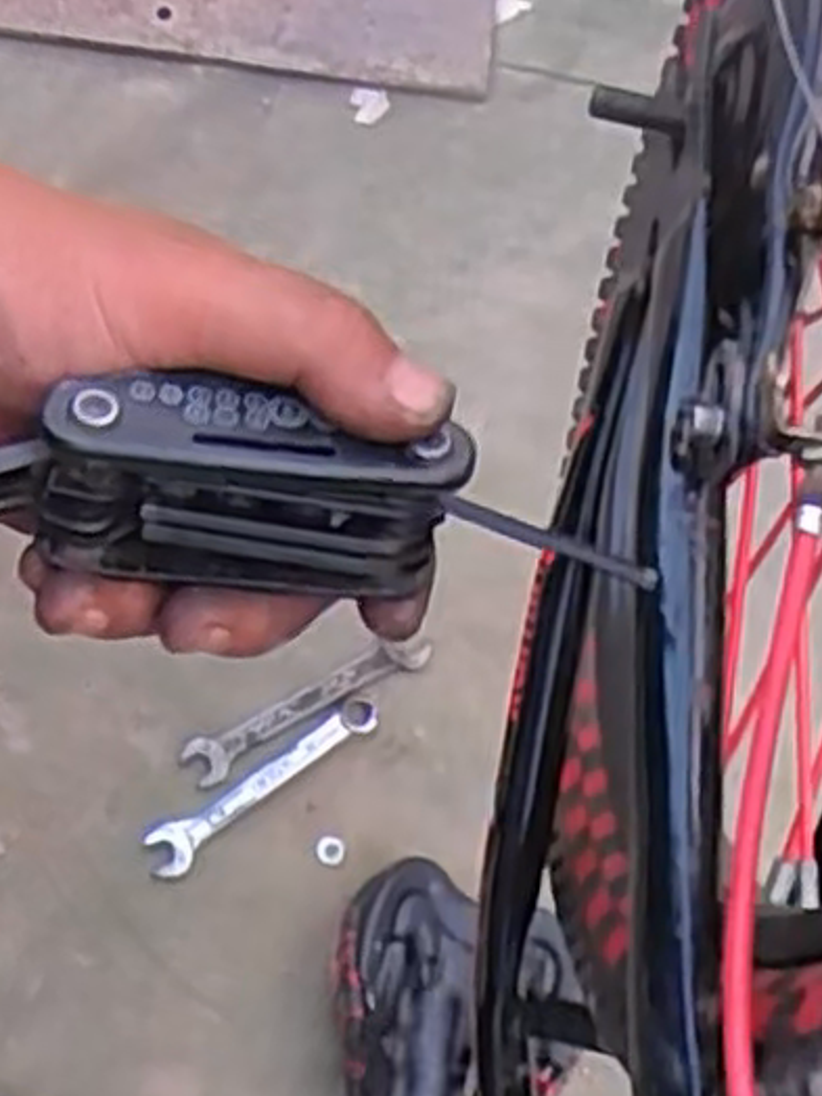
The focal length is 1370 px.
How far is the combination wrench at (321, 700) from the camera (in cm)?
80.6
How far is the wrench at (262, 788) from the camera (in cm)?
79.3
